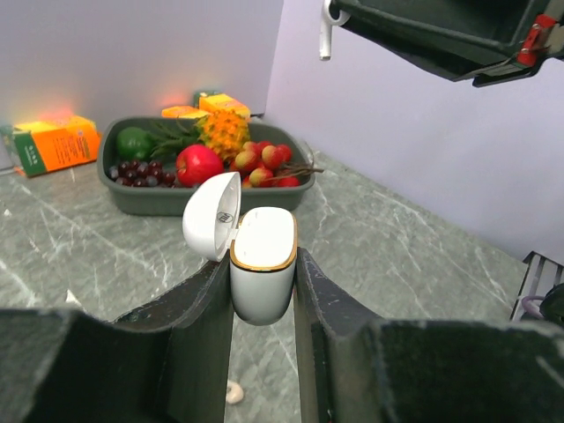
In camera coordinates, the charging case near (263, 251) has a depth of 11.6 cm.
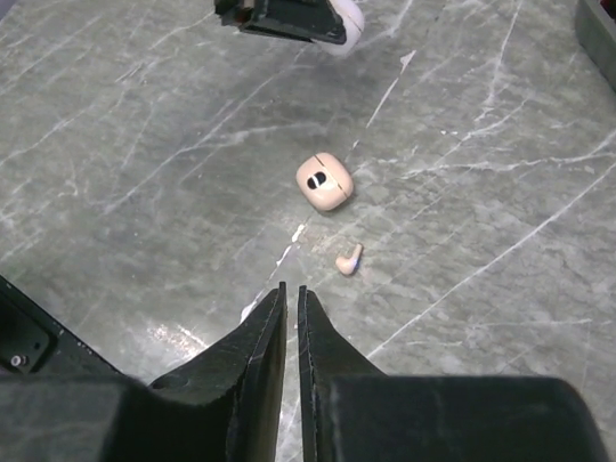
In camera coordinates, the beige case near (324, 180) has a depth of 41.7 cm.
